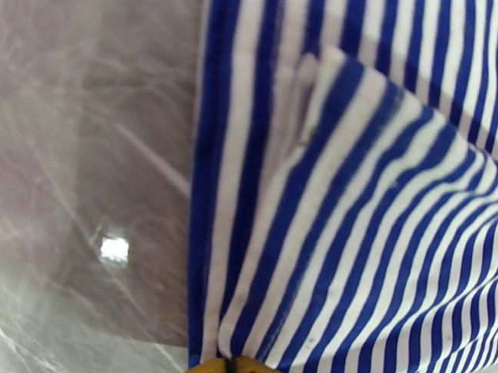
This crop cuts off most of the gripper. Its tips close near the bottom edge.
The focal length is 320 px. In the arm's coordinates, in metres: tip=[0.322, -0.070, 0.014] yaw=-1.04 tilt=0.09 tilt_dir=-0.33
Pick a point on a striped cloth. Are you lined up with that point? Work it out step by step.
Striped cloth: pixel (369, 228)
Where the gripper would land: (238, 350)
Offset right in the image ≈ 0.035 m
Offset up in the image ≈ 0.044 m
Image right, in the arm's axes = (cos(yaw), sin(yaw)) = (cos(-1.04), sin(-1.04)) = (0.506, -0.862)
Image up, in the arm's axes = (-sin(yaw), cos(yaw)) = (0.862, 0.506)
Move = offset right × image right + offset up × image up = 0.035 × (0.506, -0.862) + 0.044 × (0.862, 0.506) = (0.056, -0.008) m
New position = tip + move = (0.322, -0.070) + (0.056, -0.008) = (0.378, -0.078) m
Distance to move = √(0.056² + (-0.008)²) = 0.057 m
Lined up (within 0.02 m)? 0.057 ≥ 0.02, so no
